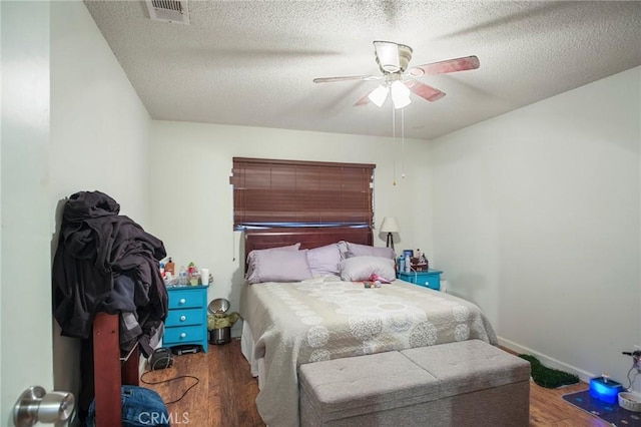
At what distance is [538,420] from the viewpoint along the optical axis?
7.09ft

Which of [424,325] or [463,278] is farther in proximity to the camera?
[463,278]

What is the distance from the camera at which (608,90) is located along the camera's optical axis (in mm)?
2547

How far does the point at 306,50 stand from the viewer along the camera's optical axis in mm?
2150

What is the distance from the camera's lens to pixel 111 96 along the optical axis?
2150 millimetres

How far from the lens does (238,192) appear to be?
3.85m

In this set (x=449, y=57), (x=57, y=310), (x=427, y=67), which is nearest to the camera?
(x=57, y=310)

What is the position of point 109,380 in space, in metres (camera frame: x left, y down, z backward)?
(0.94, 0.74, -1.47)

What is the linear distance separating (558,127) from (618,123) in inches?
18.0

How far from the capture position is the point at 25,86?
61 centimetres

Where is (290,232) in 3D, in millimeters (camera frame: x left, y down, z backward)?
(351, 220, -3949)

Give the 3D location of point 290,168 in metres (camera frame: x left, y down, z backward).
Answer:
(0.36, -0.54, -4.04)

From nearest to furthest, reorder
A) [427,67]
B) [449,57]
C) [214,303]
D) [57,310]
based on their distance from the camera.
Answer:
[57,310] → [427,67] → [449,57] → [214,303]

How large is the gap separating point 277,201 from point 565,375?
3162 mm

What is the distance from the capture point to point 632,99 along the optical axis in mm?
2408

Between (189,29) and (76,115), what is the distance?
79cm

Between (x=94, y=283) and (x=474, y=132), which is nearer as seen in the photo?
(x=94, y=283)

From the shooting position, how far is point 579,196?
275 centimetres

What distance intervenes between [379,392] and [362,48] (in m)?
2.02

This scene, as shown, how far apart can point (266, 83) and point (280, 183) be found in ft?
4.88

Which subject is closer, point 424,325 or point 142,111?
point 424,325

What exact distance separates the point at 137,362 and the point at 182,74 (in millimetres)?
2008

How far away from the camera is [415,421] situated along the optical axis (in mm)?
1781
